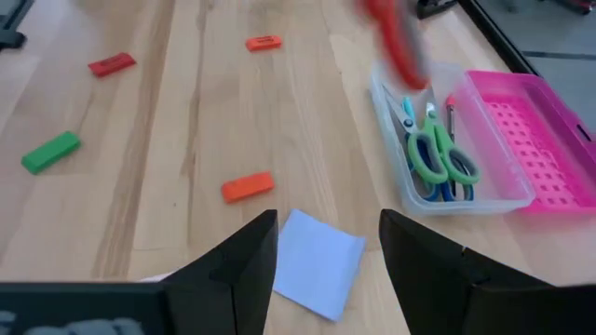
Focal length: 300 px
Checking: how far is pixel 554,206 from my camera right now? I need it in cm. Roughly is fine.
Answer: 33 cm
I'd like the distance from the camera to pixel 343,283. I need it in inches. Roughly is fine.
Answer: 10 in
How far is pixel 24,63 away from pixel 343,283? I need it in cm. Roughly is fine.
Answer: 43 cm
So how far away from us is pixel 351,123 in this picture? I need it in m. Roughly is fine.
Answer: 0.37 m
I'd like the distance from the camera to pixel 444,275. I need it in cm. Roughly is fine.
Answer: 7 cm
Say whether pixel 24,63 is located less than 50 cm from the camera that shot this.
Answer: yes
